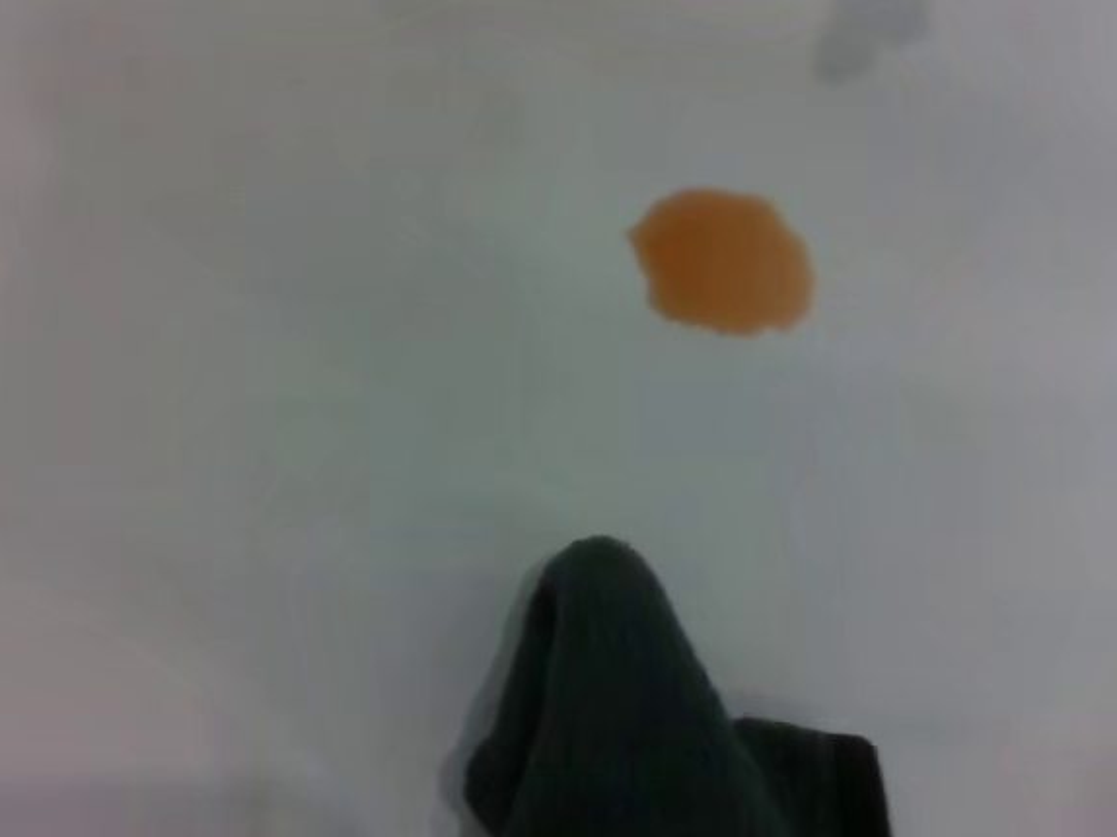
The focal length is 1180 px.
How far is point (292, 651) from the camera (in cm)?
21.1
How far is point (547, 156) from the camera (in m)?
0.26
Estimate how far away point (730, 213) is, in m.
0.27
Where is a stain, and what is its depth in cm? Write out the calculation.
Location: (724, 267)
Edges: (639, 261), (808, 261)
Span in pixels = 808 - 639 = 169 px
Real span: about 3.9 cm
Depth = focal length * real span / span in pixels = 1180 * 3.9 / 169 = 27.2 cm
